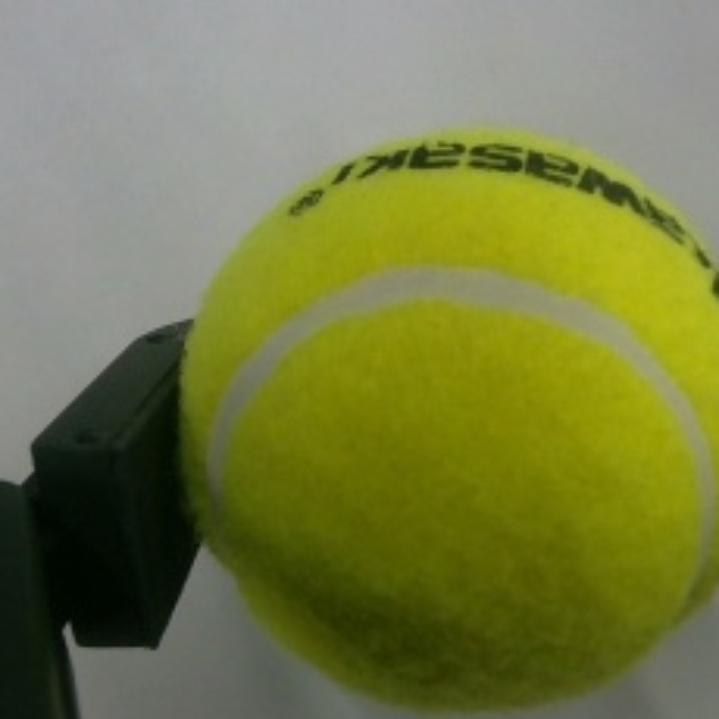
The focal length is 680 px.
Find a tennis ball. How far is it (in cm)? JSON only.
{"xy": [473, 382], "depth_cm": 6.3}
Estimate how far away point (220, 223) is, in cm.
13.9
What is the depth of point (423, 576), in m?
0.065
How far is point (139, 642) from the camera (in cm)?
7.6
